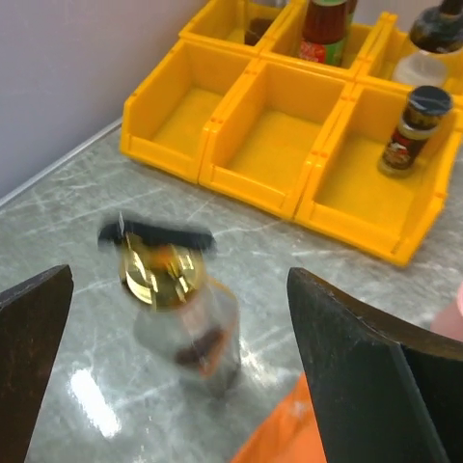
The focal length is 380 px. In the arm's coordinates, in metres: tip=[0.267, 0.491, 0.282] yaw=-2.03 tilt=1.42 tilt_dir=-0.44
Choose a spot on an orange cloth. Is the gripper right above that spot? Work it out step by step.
Orange cloth: at (286, 438)
Where the gripper would land: (176, 276)
Error right in the picture ≈ 0.052 m
Error up in the picture ≈ -0.047 m
Picture right, in the arm's axes = (cos(yaw), sin(yaw)) = (cos(-2.03), sin(-2.03)) = (-0.443, -0.896)
Picture up, in the arm's axes = (-sin(yaw), cos(yaw)) = (0.896, -0.443)
Move = error right × picture right + error up × picture up = 0.052 × (-0.443, -0.896) + (-0.047) × (0.896, -0.443) = (-0.065, -0.026) m
Target = tip + move = (0.267, 0.491) + (-0.065, -0.026) = (0.202, 0.465) m
Distance to move = √((-0.065)² + (-0.026)²) = 0.070 m
Lined up (within 0.02 m)? 0.070 ≥ 0.02, so no
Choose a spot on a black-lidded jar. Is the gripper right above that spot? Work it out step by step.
Black-lidded jar: at (428, 105)
Where the gripper would land: (176, 276)
Error right in the picture ≈ 0.217 m
Error up in the picture ≈ 0.236 m
Picture right, in the arm's axes = (cos(yaw), sin(yaw)) = (cos(-2.03), sin(-2.03)) = (-0.443, -0.896)
Picture up, in the arm's axes = (-sin(yaw), cos(yaw)) = (0.896, -0.443)
Move = error right × picture right + error up × picture up = 0.217 × (-0.443, -0.896) + 0.236 × (0.896, -0.443) = (0.115, -0.299) m
Target = tip + move = (0.267, 0.491) + (0.115, -0.299) = (0.382, 0.192) m
Distance to move = √(0.115² + (-0.299)²) = 0.320 m
Lined up (within 0.02 m)? 0.320 ≥ 0.02, so no
